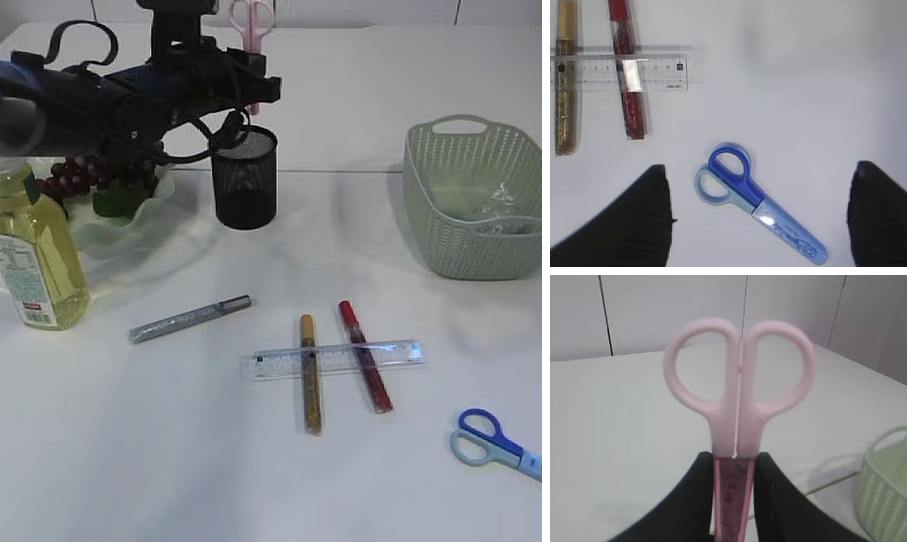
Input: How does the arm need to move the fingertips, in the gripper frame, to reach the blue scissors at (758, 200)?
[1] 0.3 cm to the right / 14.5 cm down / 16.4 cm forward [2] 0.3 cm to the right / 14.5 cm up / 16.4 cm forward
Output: 1
